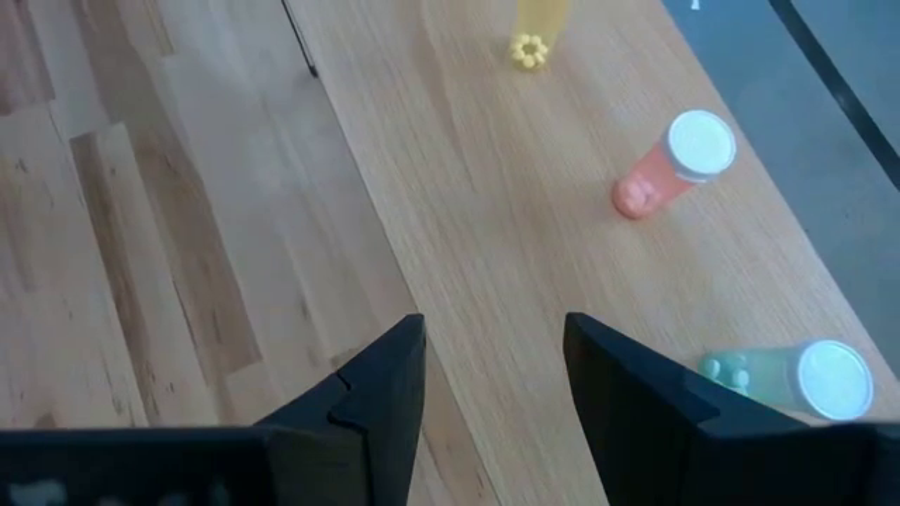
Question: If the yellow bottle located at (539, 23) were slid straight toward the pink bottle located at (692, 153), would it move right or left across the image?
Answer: right

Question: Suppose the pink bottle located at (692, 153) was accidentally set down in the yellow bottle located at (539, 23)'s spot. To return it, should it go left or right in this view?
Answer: right

